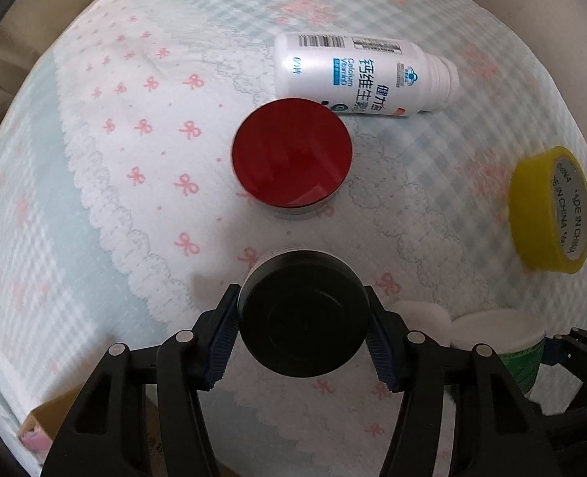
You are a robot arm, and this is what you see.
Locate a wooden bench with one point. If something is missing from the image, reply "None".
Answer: None
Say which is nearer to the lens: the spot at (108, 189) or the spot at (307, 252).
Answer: the spot at (307, 252)
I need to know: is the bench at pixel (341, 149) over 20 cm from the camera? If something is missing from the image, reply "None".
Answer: None
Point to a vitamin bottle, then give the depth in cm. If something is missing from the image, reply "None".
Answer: (356, 80), 10 cm
